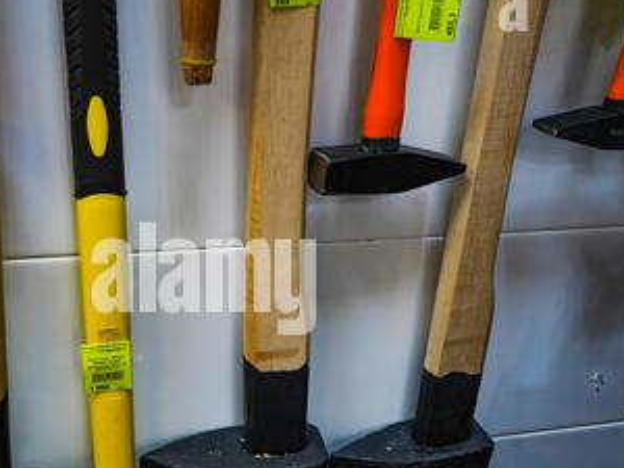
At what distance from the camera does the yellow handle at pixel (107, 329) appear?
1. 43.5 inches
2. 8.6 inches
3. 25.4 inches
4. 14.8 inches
3
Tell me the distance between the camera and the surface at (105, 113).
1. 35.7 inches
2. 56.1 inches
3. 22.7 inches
3
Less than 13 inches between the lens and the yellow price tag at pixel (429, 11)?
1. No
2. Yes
1
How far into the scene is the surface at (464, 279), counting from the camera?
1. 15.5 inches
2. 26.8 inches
2
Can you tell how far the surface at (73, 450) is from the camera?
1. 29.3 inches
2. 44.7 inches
1
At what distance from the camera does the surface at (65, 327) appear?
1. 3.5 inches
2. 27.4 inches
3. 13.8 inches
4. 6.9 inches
2
